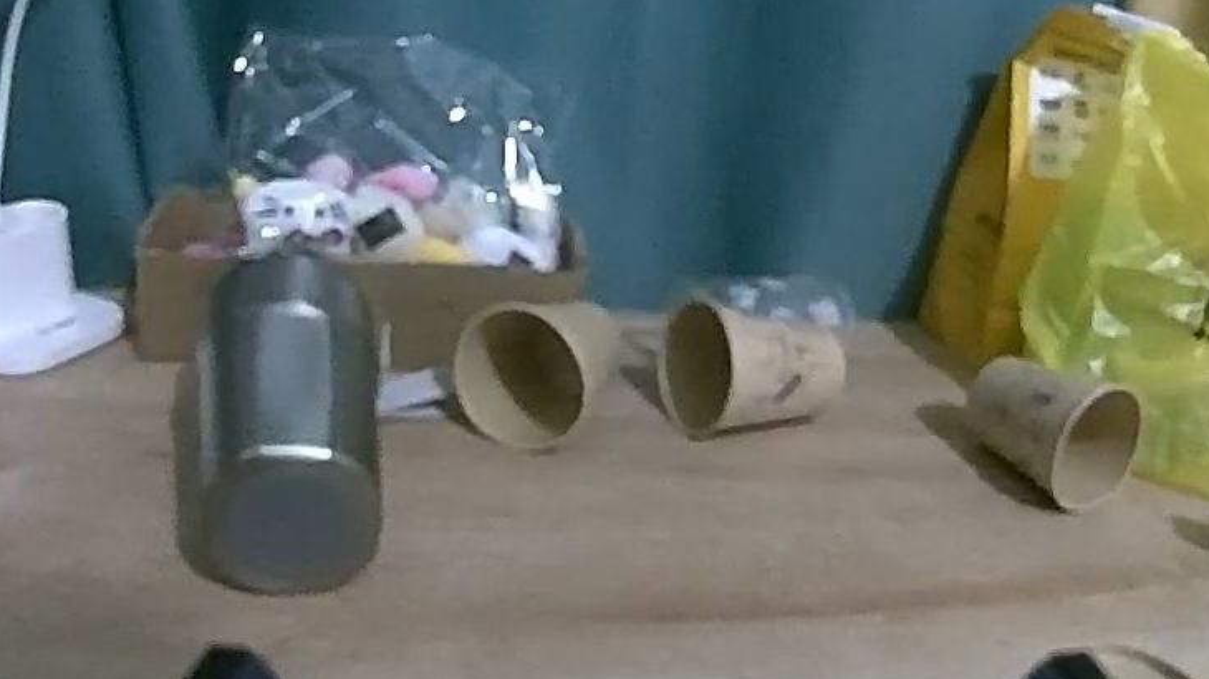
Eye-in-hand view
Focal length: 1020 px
Suppose the picture is rotated 270 degrees clockwise. Is the dark grey cylinder at pixel [282, 394] then in the top or bottom half?
=> bottom
If a sheet were pulled sideways across the picture so it covered the cup before the dark grey cylinder at pixel [282, 394], which side would it come from, left or right?
=> right
